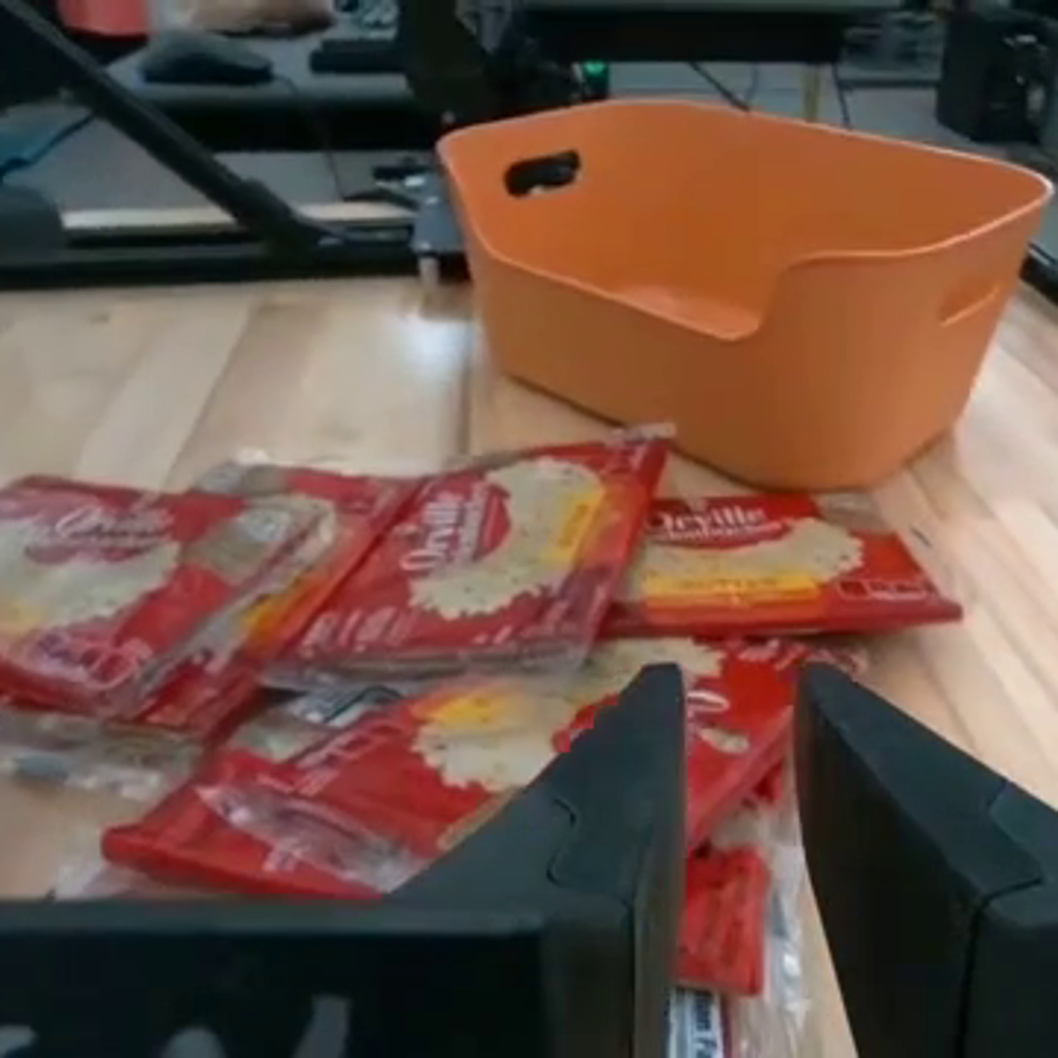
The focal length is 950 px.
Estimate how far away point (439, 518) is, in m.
0.380
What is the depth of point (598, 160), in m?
0.576
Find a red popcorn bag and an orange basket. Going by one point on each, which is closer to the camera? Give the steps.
Red popcorn bag: at (786, 562), depth ≈ 35.5 cm
Orange basket: at (745, 265), depth ≈ 58.5 cm
Comparison: 35.5 < 58.5
Closer: red popcorn bag
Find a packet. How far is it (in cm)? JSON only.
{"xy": [60, 589], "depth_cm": 33.8}
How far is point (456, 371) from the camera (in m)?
0.535
